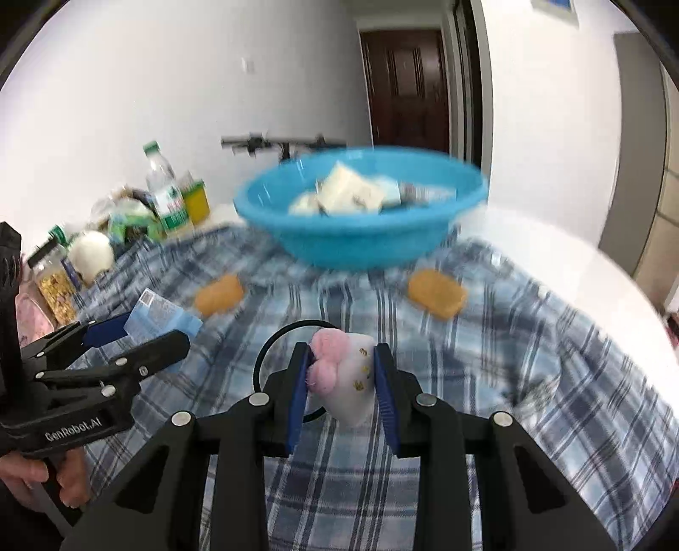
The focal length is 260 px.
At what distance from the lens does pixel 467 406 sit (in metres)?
0.15

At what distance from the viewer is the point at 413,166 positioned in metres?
0.42

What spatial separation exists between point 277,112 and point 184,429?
1.71 meters

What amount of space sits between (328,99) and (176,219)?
2.23 meters

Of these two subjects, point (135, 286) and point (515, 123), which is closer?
point (135, 286)

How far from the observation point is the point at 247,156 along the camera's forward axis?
1.18 meters

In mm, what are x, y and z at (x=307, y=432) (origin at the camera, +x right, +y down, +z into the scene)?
(-22, 108, 167)

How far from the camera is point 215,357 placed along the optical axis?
23.1cm

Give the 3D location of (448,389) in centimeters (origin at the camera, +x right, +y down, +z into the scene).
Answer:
(8.0, 7.7, 16.7)

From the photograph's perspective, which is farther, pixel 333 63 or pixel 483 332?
pixel 333 63

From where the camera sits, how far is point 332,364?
10.5cm

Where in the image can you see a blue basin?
(360, 212)

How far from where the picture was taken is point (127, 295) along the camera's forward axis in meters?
0.30

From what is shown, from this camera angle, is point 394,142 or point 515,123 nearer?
point 515,123

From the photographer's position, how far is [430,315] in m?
0.24

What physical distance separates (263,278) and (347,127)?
9.296 ft

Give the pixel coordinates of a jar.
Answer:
[51,276]

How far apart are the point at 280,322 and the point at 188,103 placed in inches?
41.42

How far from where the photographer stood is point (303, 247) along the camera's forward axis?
0.934 ft
